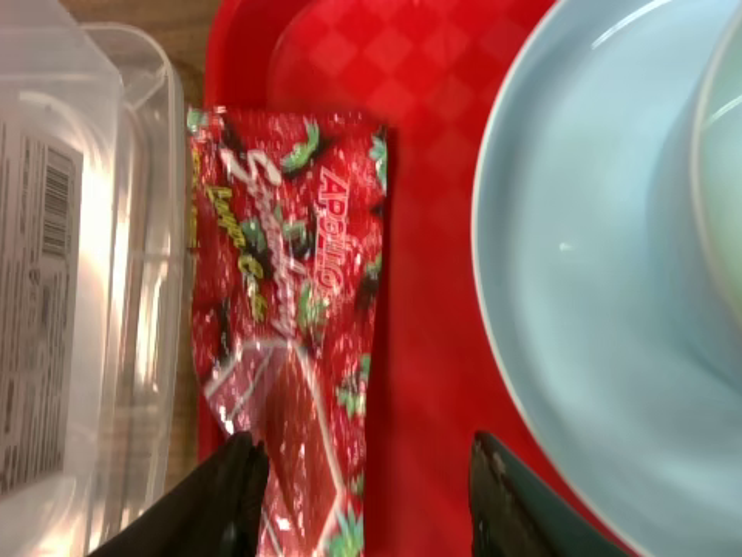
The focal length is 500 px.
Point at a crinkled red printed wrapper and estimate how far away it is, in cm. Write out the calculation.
Pixel: (289, 187)
Opposite edges: (192, 333), (371, 333)
Apparent size = 371 - 192 = 179 px
Actual size ≈ 4.9 cm
Distance from the camera = focal length * actual size / apparent size = 500 * 4.9 / 179 = 13.7 cm
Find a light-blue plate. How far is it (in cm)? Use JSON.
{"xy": [714, 480], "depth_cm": 13.0}
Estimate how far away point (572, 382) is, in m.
0.14
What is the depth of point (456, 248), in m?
0.15
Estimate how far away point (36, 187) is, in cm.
10.8
